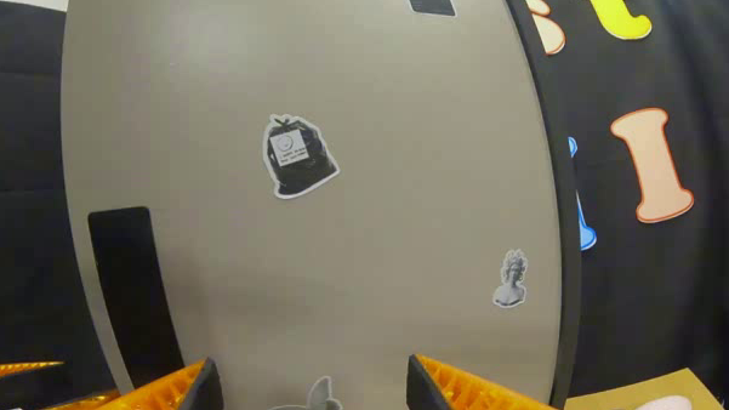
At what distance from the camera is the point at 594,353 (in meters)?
0.741

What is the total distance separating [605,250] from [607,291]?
0.107 metres

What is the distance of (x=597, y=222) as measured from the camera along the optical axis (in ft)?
2.603

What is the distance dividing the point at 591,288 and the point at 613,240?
131mm

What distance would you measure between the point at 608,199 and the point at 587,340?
0.369 meters

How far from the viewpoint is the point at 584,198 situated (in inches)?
32.03

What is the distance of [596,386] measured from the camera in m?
0.724

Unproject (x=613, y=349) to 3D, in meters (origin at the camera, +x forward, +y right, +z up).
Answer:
(0.727, 0.604, -0.388)

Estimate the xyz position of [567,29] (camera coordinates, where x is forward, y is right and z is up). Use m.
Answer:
(0.904, 0.604, 0.549)

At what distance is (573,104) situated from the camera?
862 millimetres

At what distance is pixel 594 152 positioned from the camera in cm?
82.3

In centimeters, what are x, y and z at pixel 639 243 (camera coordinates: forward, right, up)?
(75.0, 65.8, -10.8)

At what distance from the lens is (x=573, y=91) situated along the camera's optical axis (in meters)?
0.868

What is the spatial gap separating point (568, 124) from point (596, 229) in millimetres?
295

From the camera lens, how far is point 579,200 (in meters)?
0.817

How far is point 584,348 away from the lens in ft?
2.467

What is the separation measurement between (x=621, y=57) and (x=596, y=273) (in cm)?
65.4
